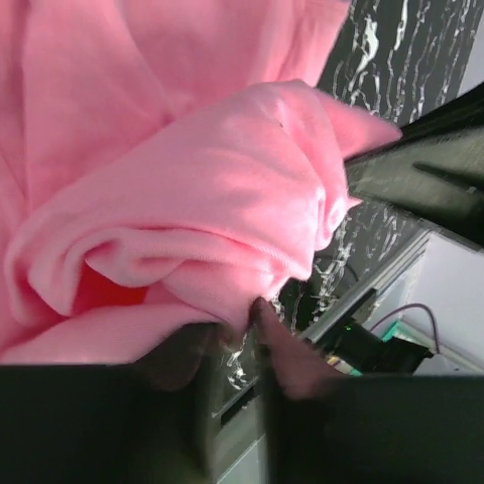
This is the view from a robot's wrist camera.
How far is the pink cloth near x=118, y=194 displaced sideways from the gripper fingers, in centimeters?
Best guess: 4.5 centimeters to the left.
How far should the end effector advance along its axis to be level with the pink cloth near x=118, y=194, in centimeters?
The pink cloth near x=118, y=194 is 2.6 centimeters ahead.
